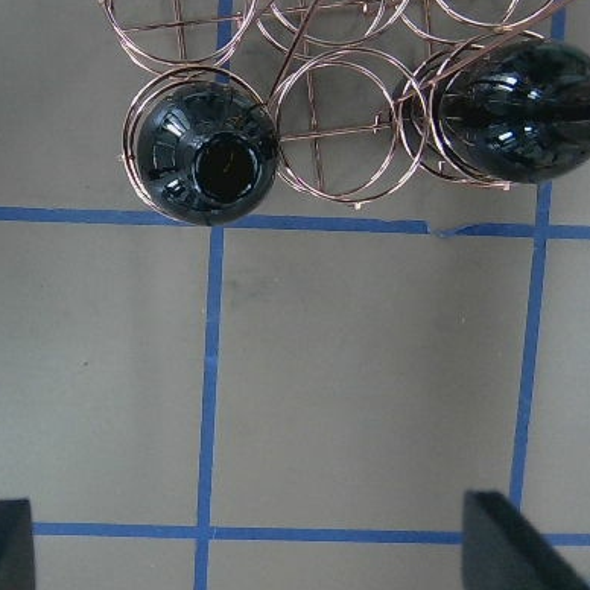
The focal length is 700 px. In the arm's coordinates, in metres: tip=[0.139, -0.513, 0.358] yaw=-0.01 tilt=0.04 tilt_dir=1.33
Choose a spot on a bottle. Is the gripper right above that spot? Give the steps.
Bottle: pixel (209, 137)
Where the gripper would land: (204, 305)
Offset right in the picture ~ -0.003 m
Offset up in the picture ~ 0.094 m
Picture right, in the arm's axes = (cos(yaw), sin(yaw)) = (cos(-0.01), sin(-0.01)) = (1.000, -0.010)
Picture up, in the arm's axes = (-sin(yaw), cos(yaw)) = (0.010, 1.000)
Move = offset right * picture right + offset up * picture up = -0.003 * (1.000, -0.010) + 0.094 * (0.010, 1.000) = (-0.002, 0.094) m
Goal = tip + move = (0.139, -0.513) + (-0.002, 0.094) = (0.137, -0.419) m
Length of the move = sqrt((-0.002)**2 + 0.094**2) = 0.094 m
Lined up (within 0.02 m)? 0.094 >= 0.02, so no
